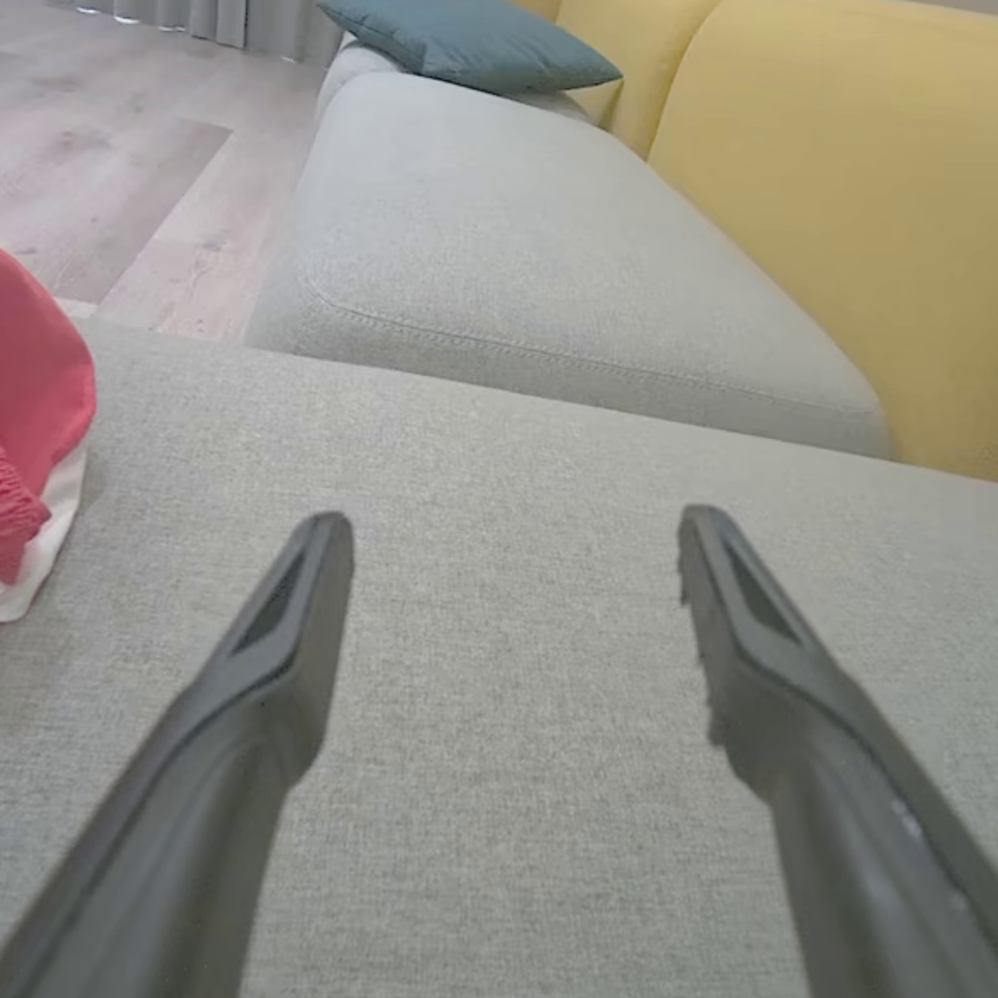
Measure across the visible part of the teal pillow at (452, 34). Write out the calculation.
Actual size ≈ 66.0 cm
Edge pixels: (319, 1), (620, 77)
Size in pixels = √((620 − 319)² + (77 − 1)²) = 310 px
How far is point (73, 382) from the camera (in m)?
0.30
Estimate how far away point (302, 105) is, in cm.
275.8
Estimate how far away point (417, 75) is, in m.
1.50
